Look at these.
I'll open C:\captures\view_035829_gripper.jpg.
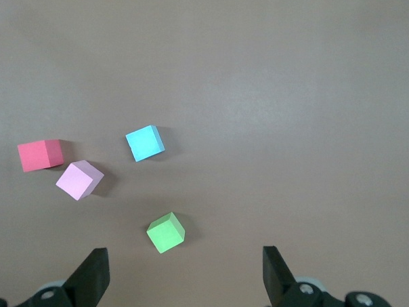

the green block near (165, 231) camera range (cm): 56.9
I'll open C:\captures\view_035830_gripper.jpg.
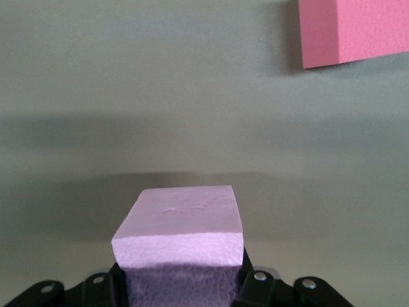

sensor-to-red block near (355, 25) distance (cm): 16.7
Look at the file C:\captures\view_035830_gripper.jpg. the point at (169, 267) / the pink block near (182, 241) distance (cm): 1.4
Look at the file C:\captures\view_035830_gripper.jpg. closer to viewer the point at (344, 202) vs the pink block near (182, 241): pink block near (182, 241)
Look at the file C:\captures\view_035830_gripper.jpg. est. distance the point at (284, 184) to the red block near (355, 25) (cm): 14.3
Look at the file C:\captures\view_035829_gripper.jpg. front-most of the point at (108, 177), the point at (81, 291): point at (81, 291)
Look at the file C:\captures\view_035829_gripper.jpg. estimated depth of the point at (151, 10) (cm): 59.0
